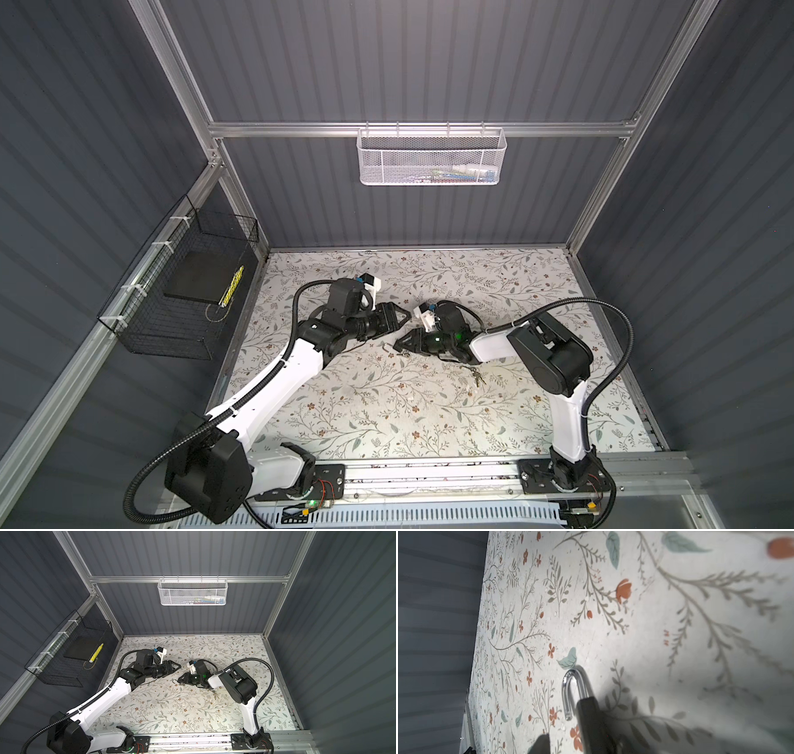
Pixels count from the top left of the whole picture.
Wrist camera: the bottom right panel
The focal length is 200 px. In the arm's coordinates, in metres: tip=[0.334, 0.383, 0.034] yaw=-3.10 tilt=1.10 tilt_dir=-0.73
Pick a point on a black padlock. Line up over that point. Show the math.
Black padlock: pixel (593, 735)
Spot straight below the gripper: (598, 741)
Offset right in the image ≈ -0.003 m
Offset up in the image ≈ 0.002 m
Image right, in the arm's axes = (cos(yaw), sin(yaw)) = (cos(-3.10), sin(-3.10)) = (-0.999, -0.042)
Image up, in the arm's axes = (-sin(yaw), cos(yaw)) = (0.042, -0.999)
Move = offset right × image right + offset up × image up = -0.003 × (-0.999, -0.042) + 0.002 × (0.042, -0.999) = (0.003, -0.002) m
Target = tip + move = (0.334, 0.383) + (0.003, -0.002) = (0.337, 0.381) m
Length of the move = √(0.003² + (-0.002)²) = 0.004 m
Already lined up (within 0.02 m)? 0.004 < 0.02, so yes
